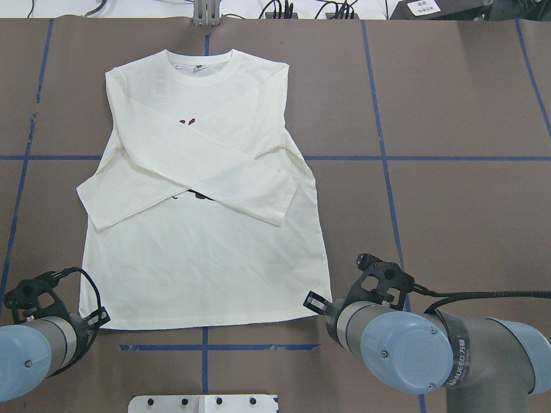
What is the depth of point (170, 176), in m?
0.869
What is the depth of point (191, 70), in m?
0.977
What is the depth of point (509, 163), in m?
0.898
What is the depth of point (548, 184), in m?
0.890
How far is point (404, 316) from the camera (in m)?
0.417
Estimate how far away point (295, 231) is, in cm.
83.5
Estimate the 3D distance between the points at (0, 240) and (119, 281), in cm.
26.1
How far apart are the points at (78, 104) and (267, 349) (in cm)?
68.3
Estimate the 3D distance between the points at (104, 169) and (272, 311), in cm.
46.6
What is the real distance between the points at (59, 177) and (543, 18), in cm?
129.3
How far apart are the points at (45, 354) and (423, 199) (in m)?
0.781
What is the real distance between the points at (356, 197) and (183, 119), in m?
0.426
